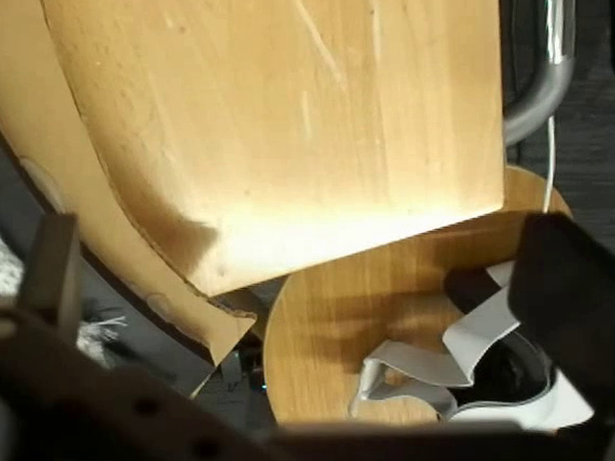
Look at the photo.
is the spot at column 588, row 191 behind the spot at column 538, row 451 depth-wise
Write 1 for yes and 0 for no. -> 1
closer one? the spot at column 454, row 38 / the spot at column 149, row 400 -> I'd say the spot at column 149, row 400.
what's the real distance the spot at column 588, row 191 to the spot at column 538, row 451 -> ~157.6 cm
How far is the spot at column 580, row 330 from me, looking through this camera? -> 14.8 cm or so.
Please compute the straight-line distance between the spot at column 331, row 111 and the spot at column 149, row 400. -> 38.6 cm or so.
